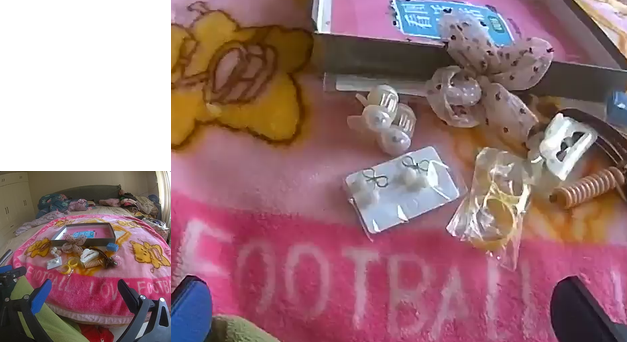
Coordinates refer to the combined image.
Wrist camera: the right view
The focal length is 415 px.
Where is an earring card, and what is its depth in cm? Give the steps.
Pixel: (402, 188)
Endpoints: (354, 207), (449, 167)
Span in the image = √((449 − 354)² + (207 − 167)²) = 103 px
Actual span ≈ 6.8 cm
Depth = focal length × actual span ÷ span in the image = 415 × 6.8 ÷ 103 = 27.4 cm
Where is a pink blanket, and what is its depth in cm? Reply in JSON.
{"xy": [258, 239], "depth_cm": 23.3}
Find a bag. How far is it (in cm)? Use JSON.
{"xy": [493, 209], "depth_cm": 25.8}
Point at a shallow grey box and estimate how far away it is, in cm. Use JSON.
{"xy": [403, 55], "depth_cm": 30.8}
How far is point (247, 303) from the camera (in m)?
0.21
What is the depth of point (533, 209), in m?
0.28
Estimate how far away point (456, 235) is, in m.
0.24
